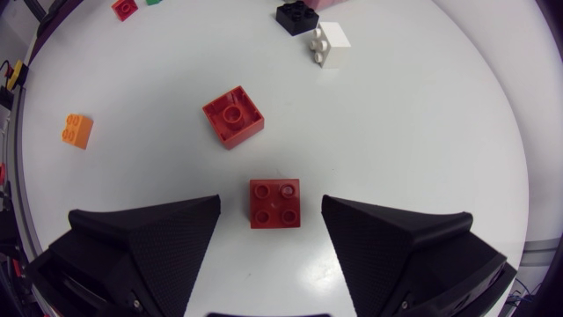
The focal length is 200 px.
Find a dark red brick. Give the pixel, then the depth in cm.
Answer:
[274, 204], 12.1 cm

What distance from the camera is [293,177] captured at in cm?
14.5

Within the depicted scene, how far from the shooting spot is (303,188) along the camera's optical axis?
143 millimetres

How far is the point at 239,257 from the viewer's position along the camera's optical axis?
0.129 meters

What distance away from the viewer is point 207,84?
16.1 centimetres

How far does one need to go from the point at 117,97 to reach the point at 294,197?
0.195m

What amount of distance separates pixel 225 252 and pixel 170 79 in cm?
15.6

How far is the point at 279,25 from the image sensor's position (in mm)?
182

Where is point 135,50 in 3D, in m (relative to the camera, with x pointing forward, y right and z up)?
(0.170, -0.159, 0.113)

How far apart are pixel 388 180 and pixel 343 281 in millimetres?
91

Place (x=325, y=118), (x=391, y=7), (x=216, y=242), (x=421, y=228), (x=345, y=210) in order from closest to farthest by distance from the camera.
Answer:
(x=421, y=228)
(x=345, y=210)
(x=216, y=242)
(x=325, y=118)
(x=391, y=7)

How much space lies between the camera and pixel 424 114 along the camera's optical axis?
0.546 ft

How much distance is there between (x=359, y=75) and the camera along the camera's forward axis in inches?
6.74

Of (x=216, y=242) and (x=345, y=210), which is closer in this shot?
(x=345, y=210)

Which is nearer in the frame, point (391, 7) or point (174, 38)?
point (174, 38)

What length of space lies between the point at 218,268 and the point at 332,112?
15.2 centimetres

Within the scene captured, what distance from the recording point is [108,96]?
0.155 metres

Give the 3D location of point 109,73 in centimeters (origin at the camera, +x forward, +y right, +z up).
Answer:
(16.2, -19.1, 8.7)
